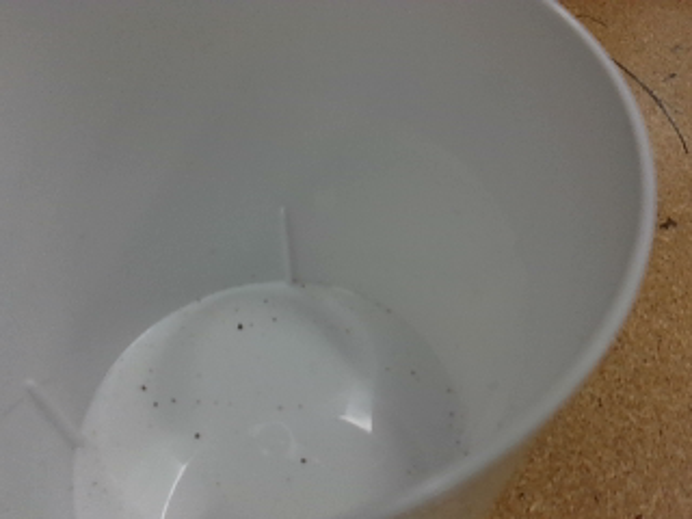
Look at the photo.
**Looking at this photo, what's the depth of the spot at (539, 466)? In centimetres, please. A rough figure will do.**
21 cm

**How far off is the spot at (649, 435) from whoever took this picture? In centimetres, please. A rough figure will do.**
22 cm

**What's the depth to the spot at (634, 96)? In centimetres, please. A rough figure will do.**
35 cm

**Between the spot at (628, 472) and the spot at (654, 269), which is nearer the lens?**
the spot at (628, 472)

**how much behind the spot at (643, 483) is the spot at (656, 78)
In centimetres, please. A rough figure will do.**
15 cm

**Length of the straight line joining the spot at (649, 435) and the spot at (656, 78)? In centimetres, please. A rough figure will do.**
22 cm

